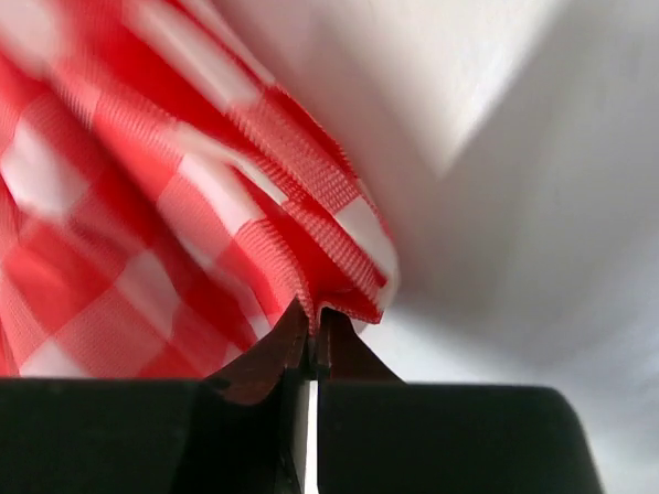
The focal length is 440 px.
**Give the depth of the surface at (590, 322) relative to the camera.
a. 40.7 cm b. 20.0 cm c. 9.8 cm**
c.

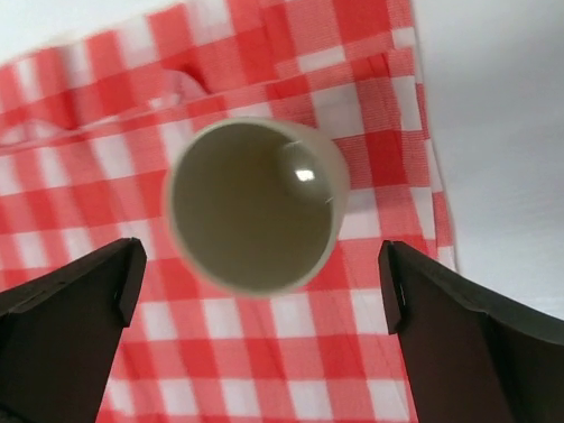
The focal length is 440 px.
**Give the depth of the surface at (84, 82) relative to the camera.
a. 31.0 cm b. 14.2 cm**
a.

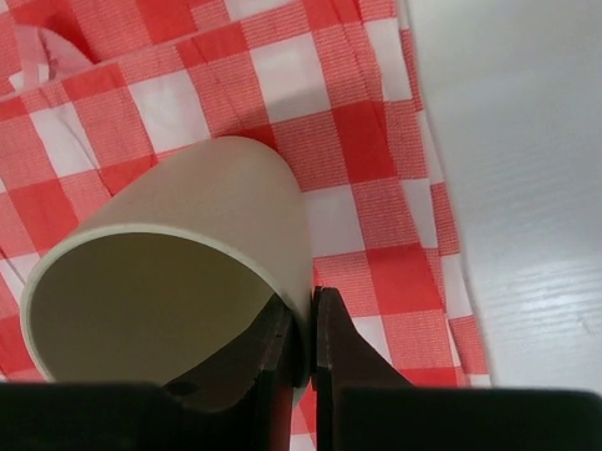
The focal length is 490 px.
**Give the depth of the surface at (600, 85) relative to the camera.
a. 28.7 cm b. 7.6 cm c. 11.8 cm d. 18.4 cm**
d.

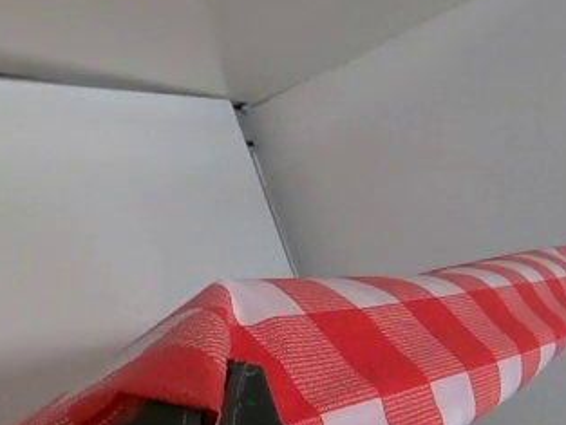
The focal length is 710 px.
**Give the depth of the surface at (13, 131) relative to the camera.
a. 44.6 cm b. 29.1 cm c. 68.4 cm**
c.

